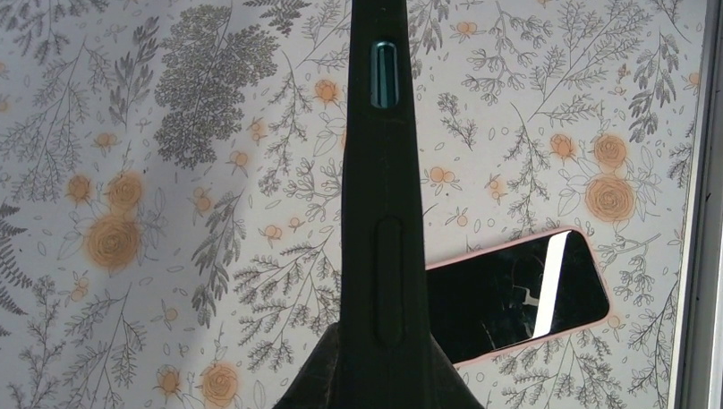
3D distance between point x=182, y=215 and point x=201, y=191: 0.025 m
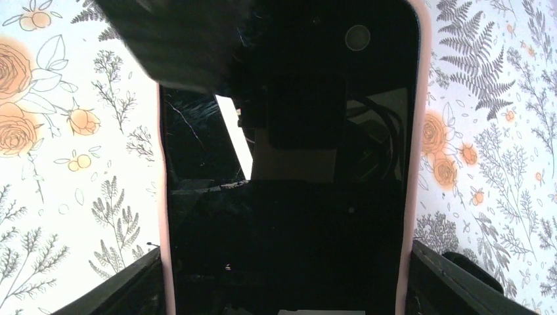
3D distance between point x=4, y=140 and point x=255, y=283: 0.190 m
